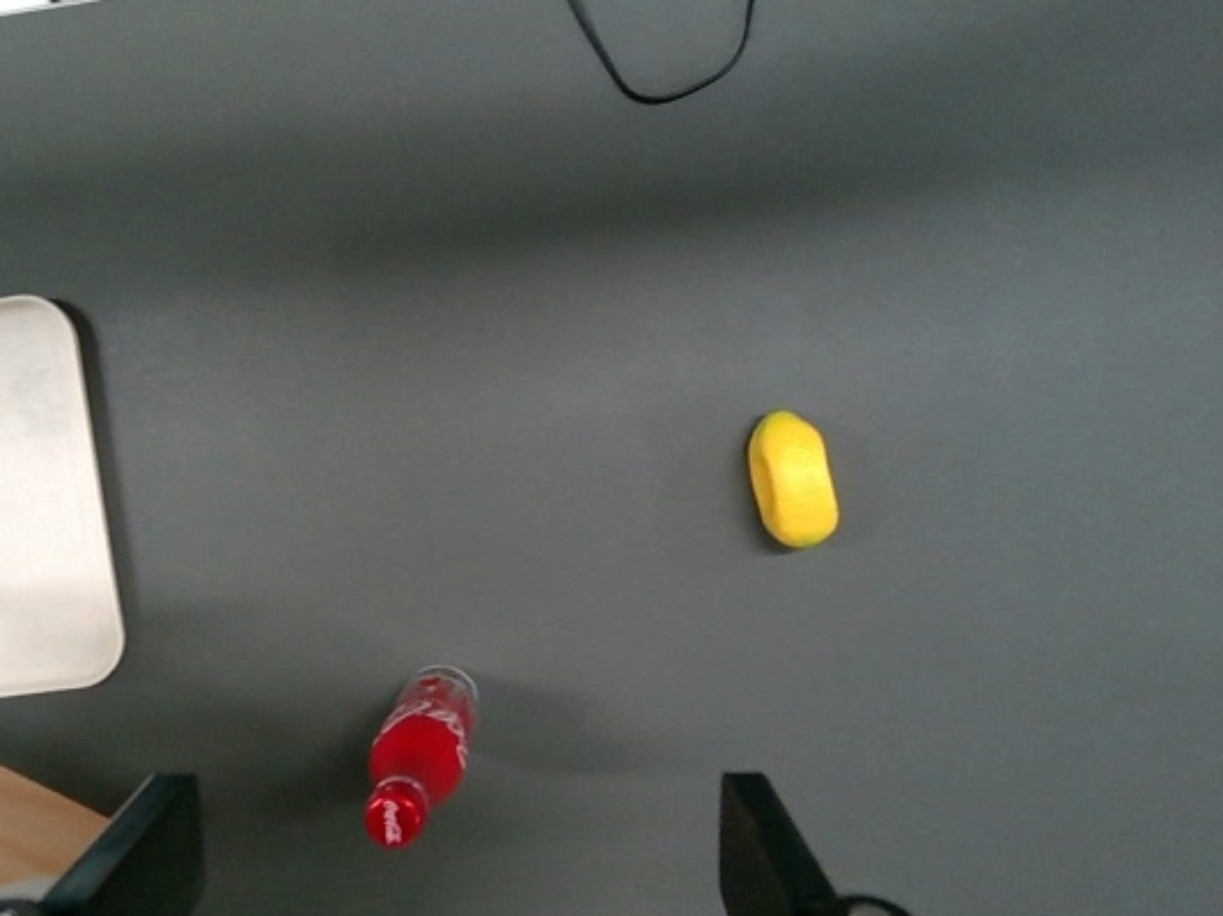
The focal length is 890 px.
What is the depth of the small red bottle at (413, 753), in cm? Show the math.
Real span ≈ 4.9 cm
Endpoints: (377, 735), (459, 776)
Span in the image = √((459 - 377)² + (776 - 735)²) = 92 px
Depth = focal length · real span / span in the image = 890 · 4.9 / 92 = 47.4 cm
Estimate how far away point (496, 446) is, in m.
0.590
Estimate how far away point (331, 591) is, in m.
0.601
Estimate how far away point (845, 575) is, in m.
0.583
